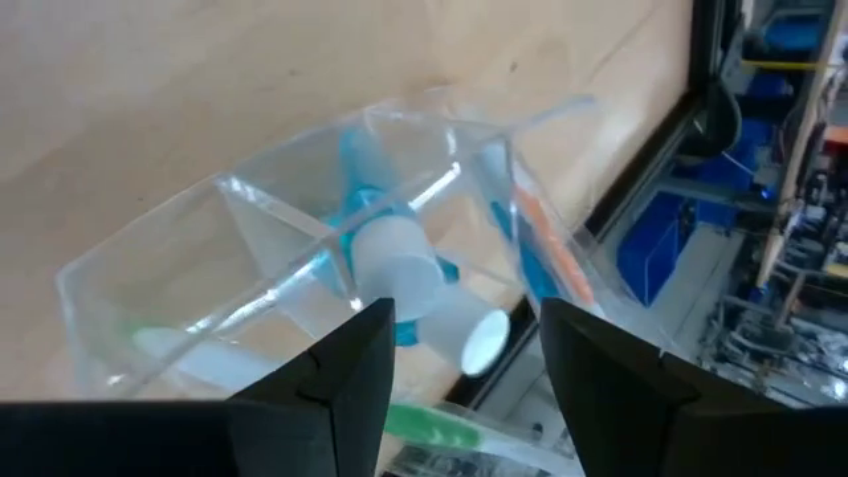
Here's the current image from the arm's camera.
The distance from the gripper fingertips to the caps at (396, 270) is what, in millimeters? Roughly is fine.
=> The caps at (396, 270) is 21mm away.
